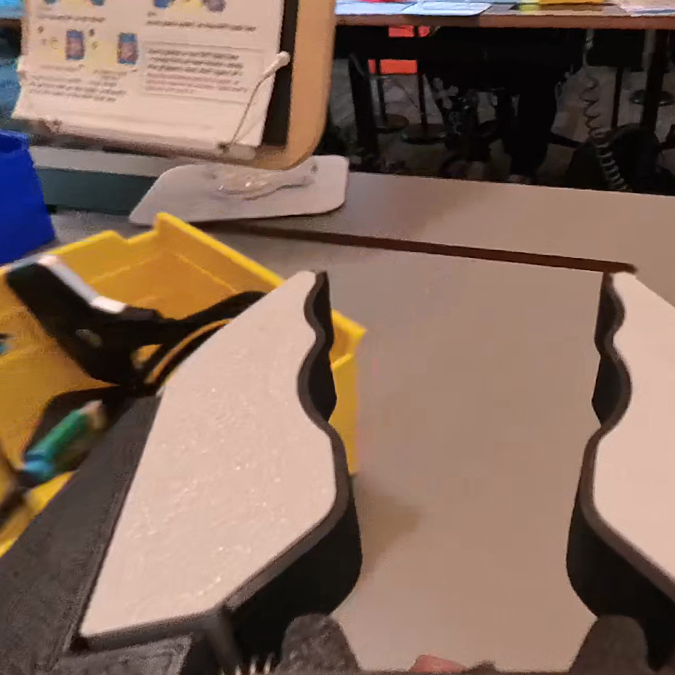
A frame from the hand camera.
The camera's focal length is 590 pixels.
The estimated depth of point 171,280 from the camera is 44.6 centimetres.
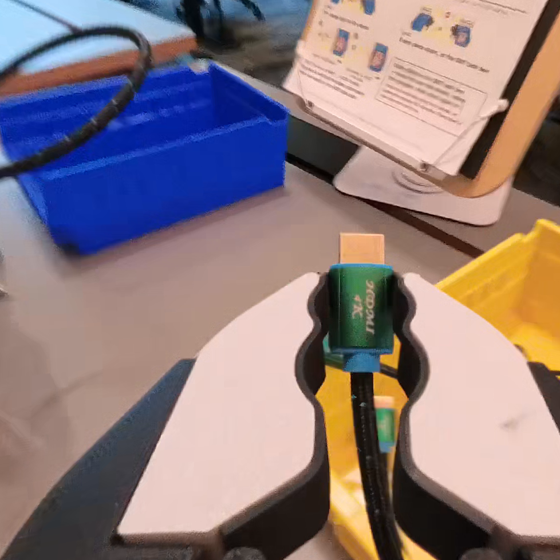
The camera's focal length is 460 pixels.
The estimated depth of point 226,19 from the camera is 400.6 centimetres.
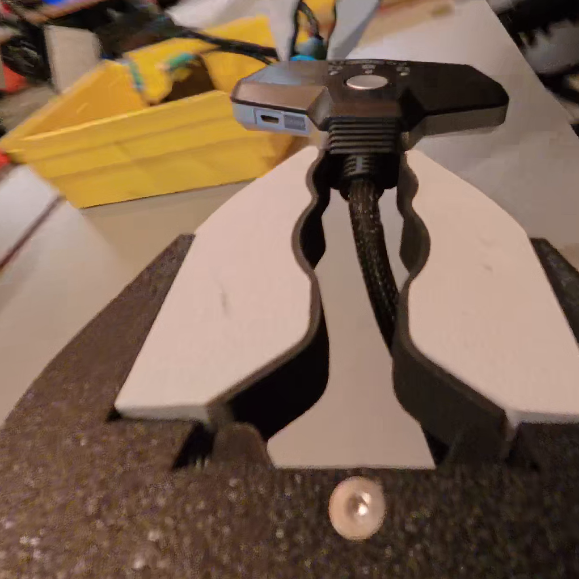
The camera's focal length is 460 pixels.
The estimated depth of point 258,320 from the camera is 8.0 centimetres.
